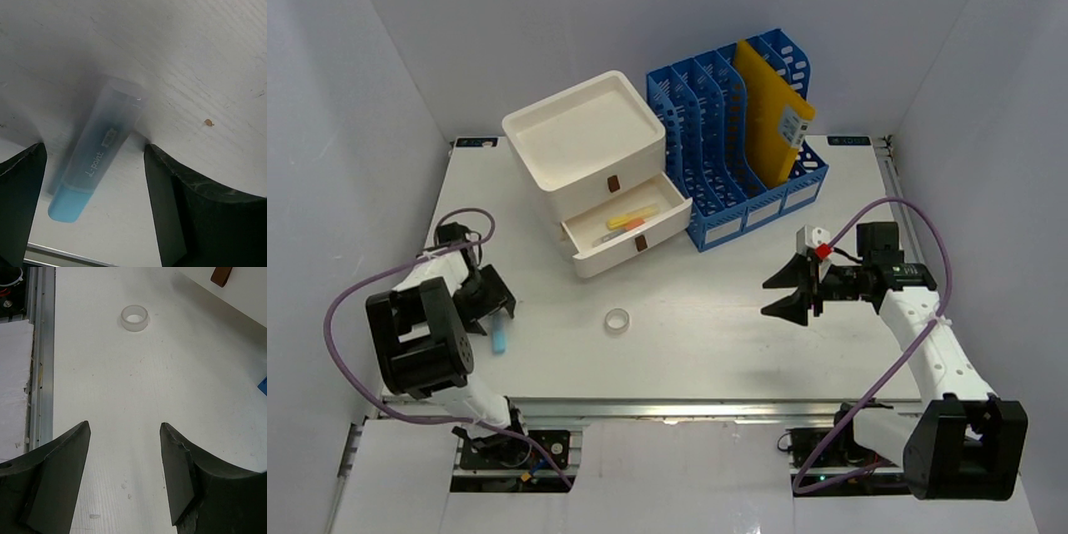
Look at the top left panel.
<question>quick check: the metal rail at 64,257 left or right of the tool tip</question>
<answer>Left.</answer>
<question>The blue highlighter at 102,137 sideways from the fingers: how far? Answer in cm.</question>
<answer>Right: 0.5 centimeters.</answer>
